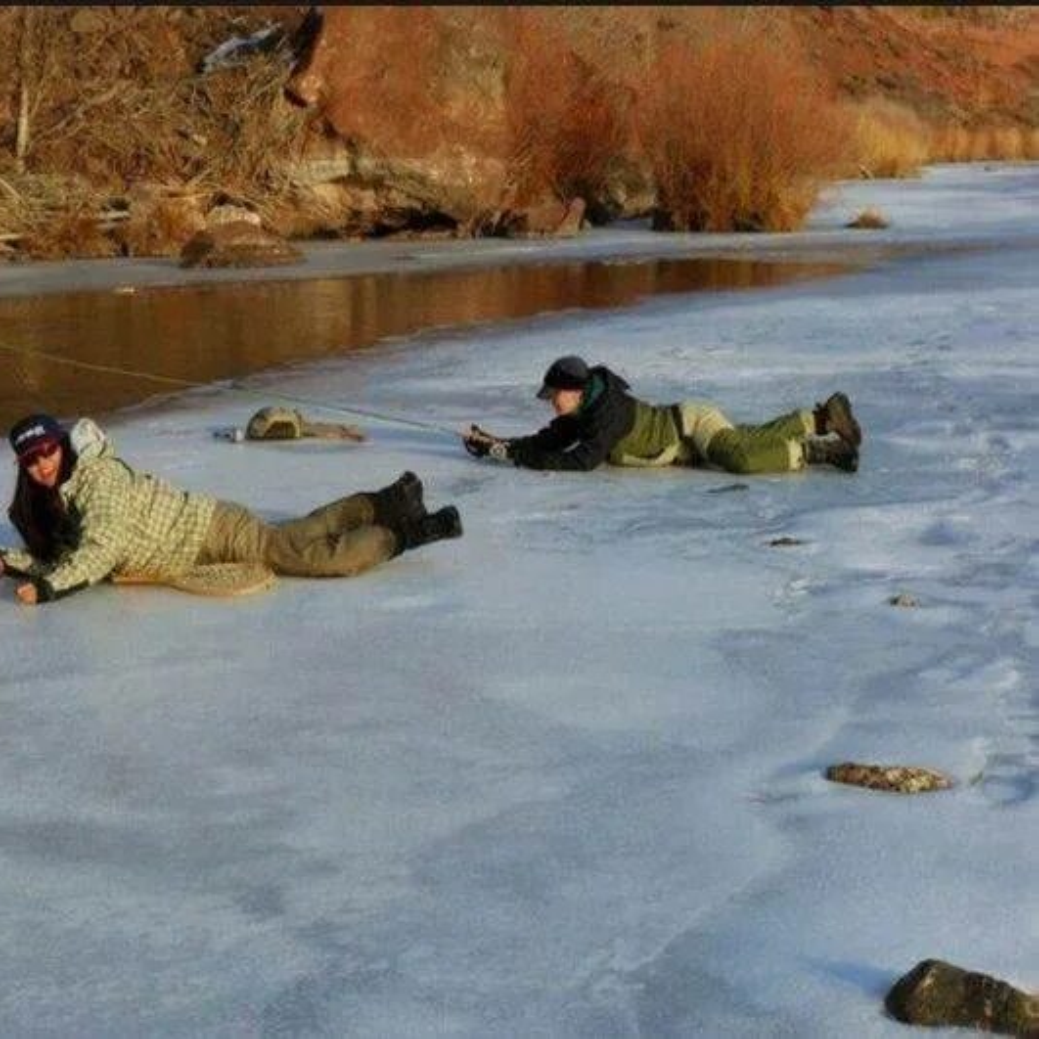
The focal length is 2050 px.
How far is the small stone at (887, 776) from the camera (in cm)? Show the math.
Edge pixels: (823, 774), (952, 782)
Real size ≈ 31.1 cm
Apparent size = √((952 - 823)² + (782 - 774)²) = 129 px
Depth = focal length × real size / apparent size = 2050 × 31.1 / 129 = 494.2 cm
